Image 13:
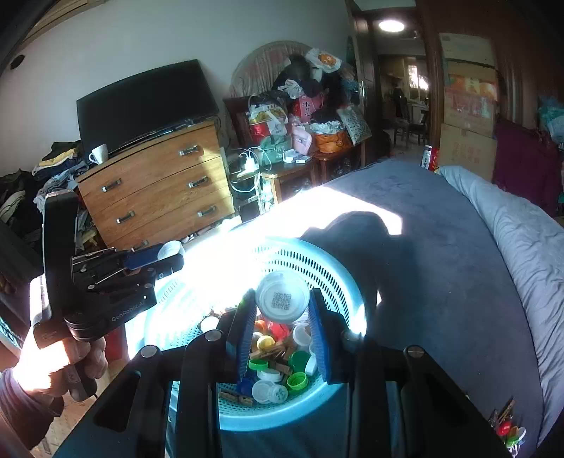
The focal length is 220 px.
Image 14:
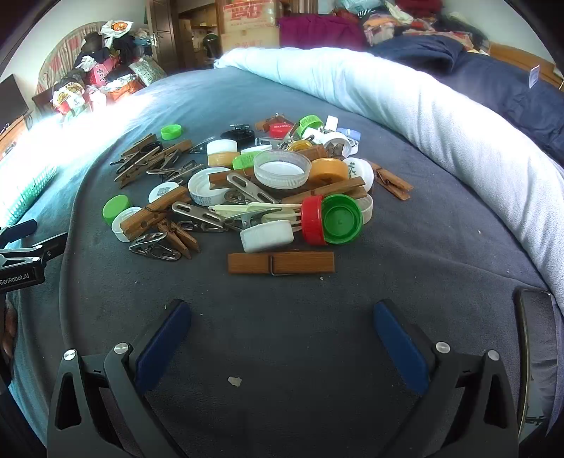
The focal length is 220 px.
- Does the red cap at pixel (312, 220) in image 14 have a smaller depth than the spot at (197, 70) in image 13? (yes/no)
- Yes.
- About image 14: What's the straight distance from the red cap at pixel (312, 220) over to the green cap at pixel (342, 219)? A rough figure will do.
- 21mm.
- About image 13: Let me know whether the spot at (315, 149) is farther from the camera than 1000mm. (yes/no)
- Yes.
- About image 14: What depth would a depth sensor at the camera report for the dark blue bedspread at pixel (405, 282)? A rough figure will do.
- 112mm.
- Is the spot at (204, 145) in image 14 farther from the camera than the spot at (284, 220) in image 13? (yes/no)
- No.
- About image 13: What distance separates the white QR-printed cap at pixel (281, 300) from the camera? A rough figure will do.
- 114mm.
